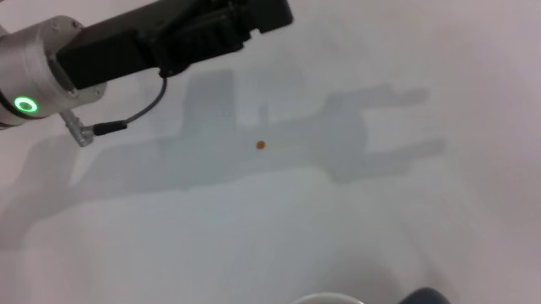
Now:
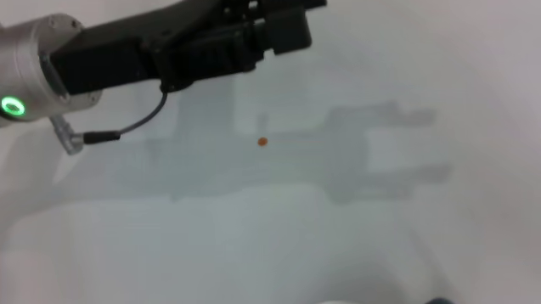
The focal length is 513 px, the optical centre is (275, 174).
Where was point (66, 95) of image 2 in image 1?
[74, 90]
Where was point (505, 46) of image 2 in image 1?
[505, 26]
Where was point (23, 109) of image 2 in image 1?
[35, 106]
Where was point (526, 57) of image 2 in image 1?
[527, 36]
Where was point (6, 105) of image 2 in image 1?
[19, 104]
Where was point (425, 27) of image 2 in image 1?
[426, 12]
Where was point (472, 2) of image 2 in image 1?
out of view
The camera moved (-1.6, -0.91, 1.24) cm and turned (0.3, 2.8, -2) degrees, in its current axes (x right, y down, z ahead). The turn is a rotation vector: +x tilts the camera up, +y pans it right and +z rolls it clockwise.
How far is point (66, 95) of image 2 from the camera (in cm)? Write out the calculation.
In image 1: (74, 90)
Lens distortion: small
Corrected for the turn = (74, 90) rotated by (-0.3, -2.8, 2) degrees = (48, 84)
Shift in x = 48 - 66 = -18 px
Pixels from centre = 48 - 275 = -227 px
Depth = (focal length × move right - pixels from centre × move ahead) / shift = (513 × (-1.6) - (-227) × 1.24) / (-18) = (-820.8 - (-281.48)) / (-18) = -539.32 / (-18) = 30.0 cm
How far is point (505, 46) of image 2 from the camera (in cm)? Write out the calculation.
In image 1: (505, 26)
Lens distortion: small
Corrected for the turn = (505, 26) rotated by (-0.3, -2.8, 2) degrees = (480, 39)
Shift in x = 480 - 505 = -25 px
Pixels from centre = 480 - 275 = 205 px
Depth = (focal length × move right - pixels from centre × move ahead) / shift = (513 × (-1.6) - 205 × 1.24) / (-25) = (-820.8 - 254.2) / (-25) = -1075 / (-25) = 43.0 cm
